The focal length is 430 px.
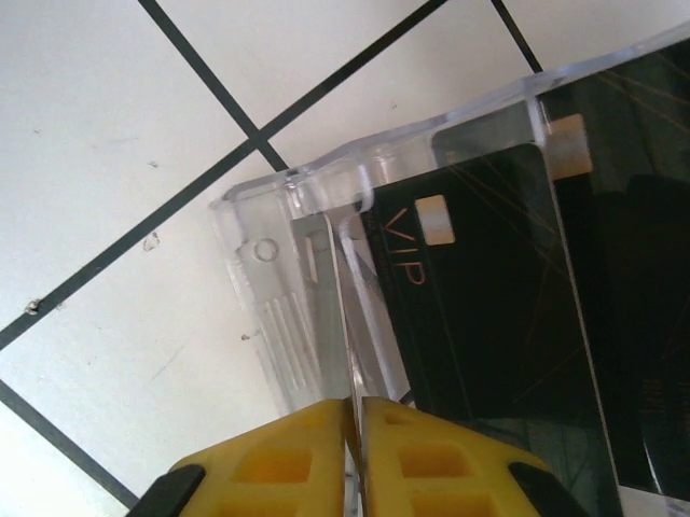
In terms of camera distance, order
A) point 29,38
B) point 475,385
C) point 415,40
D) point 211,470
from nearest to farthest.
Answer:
point 211,470
point 475,385
point 29,38
point 415,40

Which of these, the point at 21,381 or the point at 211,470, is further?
the point at 21,381

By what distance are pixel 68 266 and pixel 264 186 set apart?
6.0 cm

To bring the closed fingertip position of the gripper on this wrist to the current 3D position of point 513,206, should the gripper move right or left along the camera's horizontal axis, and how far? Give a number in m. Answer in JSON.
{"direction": "right", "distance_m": 0.029}

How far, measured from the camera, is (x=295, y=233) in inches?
5.34

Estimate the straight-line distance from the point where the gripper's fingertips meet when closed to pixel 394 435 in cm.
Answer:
2.3

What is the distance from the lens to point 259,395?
0.447 ft

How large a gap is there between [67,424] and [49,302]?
3.6 centimetres

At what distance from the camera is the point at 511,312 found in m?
0.082

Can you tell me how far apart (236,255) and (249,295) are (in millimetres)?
13

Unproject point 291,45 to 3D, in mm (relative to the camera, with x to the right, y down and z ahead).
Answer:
(-17, -68, 132)

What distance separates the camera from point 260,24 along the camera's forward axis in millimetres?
129

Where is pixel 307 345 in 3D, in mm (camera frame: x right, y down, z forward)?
(-12, 27, 139)

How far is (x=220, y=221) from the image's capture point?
0.424 ft

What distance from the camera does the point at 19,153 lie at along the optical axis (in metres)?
0.113

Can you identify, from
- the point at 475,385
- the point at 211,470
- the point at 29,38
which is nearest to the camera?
the point at 211,470

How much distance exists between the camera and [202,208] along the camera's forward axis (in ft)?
0.418

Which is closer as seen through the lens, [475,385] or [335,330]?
[475,385]

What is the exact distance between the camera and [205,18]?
0.124m

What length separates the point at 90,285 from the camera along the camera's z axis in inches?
4.73

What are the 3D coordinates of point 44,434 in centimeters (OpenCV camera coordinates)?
(-8.5, 4.9, 11.9)

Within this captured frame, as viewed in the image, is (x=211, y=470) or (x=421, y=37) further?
(x=421, y=37)

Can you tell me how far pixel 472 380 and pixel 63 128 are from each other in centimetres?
12.4

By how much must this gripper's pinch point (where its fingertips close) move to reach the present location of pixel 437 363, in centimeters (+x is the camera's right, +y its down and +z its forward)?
(1.8, -1.2, 0.1)

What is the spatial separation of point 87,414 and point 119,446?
0.044ft

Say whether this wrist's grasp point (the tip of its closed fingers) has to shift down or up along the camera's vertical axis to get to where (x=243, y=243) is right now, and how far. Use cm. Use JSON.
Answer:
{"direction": "up", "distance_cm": 4.0}

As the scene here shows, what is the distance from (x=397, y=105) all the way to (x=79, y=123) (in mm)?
96
